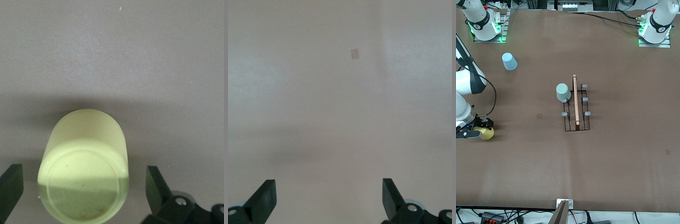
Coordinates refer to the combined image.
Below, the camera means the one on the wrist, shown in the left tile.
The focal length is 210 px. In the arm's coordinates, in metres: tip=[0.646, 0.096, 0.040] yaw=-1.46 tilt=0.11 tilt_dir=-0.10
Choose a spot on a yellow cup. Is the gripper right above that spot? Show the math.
Yellow cup: at (83, 148)
Going straight down, the gripper lands at: (86, 171)
Offset right in the image ≈ 0.000 m
Offset up in the image ≈ 0.027 m
Image right, in the arm's axes = (cos(yaw), sin(yaw)) = (cos(-1.46), sin(-1.46)) = (0.111, -0.994)
Image up, in the arm's axes = (-sin(yaw), cos(yaw)) = (0.994, 0.111)
Move = offset right · image right + offset up · image up = 0.000 · (0.111, -0.994) + 0.027 · (0.994, 0.111) = (0.027, 0.003) m
Target = tip + move = (0.646, 0.096) + (0.027, 0.003) = (0.673, 0.099) m
Distance to move = √(0.027² + 0.003²) = 0.027 m
Lined up (within 0.02 m)? 0.027 ≥ 0.02, so no
